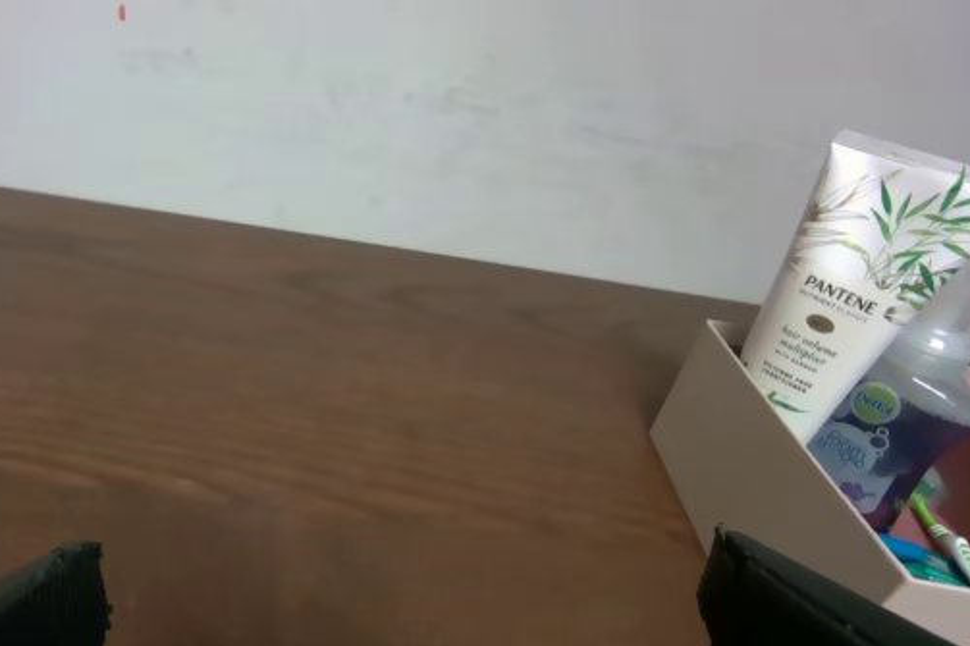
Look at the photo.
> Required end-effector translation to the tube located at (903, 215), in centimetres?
Right by 23 centimeters, up by 0 centimeters and forward by 21 centimeters.
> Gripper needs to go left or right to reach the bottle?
Right.
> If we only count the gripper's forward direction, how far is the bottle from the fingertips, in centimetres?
About 21 centimeters.
